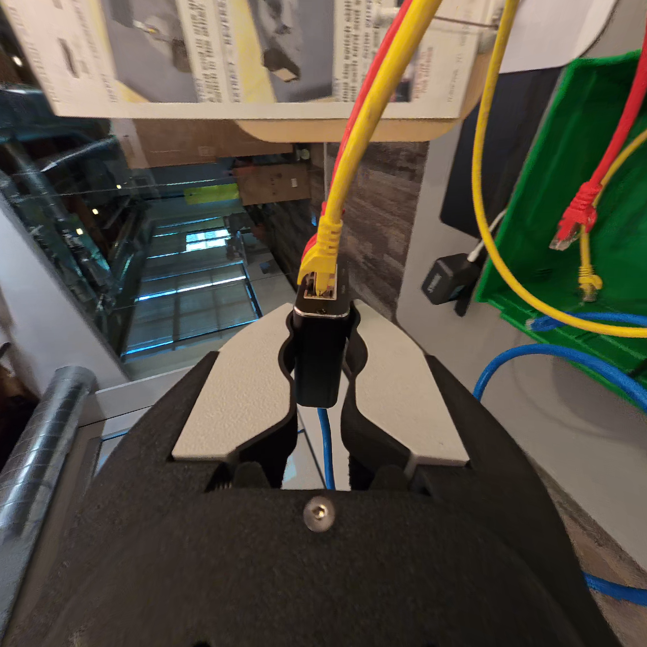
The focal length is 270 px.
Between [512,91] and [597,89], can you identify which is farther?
[512,91]

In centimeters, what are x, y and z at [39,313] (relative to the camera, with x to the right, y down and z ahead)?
(-238.4, -8.6, 227.7)

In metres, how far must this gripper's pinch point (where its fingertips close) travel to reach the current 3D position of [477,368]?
0.448

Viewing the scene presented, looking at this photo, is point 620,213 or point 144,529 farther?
point 620,213

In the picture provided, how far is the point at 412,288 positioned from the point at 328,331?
0.541 meters

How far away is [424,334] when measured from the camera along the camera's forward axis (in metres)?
0.603

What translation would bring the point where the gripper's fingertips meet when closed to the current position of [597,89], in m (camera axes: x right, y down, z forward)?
(0.217, -0.175, 0.070)

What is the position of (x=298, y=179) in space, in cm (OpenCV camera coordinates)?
(-27.4, -157.4, 296.6)

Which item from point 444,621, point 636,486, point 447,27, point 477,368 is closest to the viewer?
point 444,621

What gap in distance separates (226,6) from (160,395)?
139.35 inches

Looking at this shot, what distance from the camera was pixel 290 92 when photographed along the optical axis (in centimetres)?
23.7

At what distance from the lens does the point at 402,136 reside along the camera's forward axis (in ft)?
0.855

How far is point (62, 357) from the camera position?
2561 millimetres

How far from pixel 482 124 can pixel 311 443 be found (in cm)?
290.7

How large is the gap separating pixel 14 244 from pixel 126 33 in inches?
107.58

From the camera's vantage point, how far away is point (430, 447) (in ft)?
0.213

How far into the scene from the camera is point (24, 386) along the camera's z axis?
2.582 m

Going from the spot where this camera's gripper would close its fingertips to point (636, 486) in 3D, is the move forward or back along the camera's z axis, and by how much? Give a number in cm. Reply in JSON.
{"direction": "forward", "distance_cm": 16.7}

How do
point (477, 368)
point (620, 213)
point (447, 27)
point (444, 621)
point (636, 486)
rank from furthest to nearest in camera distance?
1. point (477, 368)
2. point (636, 486)
3. point (620, 213)
4. point (447, 27)
5. point (444, 621)

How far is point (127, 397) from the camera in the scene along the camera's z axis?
2.940 m

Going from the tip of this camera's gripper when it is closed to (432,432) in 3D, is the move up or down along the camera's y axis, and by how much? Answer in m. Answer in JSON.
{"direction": "down", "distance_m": 0.036}

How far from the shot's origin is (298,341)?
0.356 ft

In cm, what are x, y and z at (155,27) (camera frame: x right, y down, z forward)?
(-13.4, -23.6, 21.6)

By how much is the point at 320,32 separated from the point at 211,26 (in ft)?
0.279

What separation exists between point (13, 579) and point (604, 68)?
2.879 meters

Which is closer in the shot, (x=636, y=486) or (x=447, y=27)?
(x=447, y=27)

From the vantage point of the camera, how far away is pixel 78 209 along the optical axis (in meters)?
3.985
